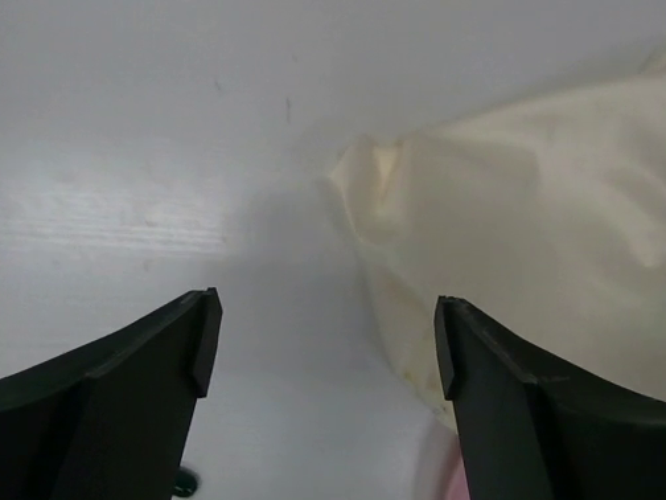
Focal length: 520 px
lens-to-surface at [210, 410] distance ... 32.8cm.
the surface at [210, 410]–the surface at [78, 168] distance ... 16.8cm.
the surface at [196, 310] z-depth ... 14.1cm.
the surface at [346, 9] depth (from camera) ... 33.0cm.
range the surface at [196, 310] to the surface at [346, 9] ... 25.8cm.
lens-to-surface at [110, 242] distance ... 31.6cm.
